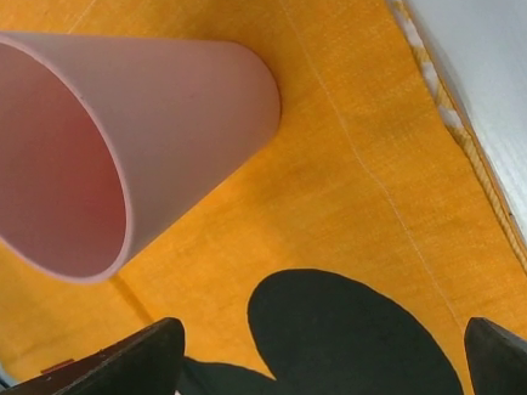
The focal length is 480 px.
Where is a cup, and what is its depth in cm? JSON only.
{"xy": [88, 139], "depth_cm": 21.3}
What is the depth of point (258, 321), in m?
0.336
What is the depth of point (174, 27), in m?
0.254
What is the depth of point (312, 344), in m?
0.326
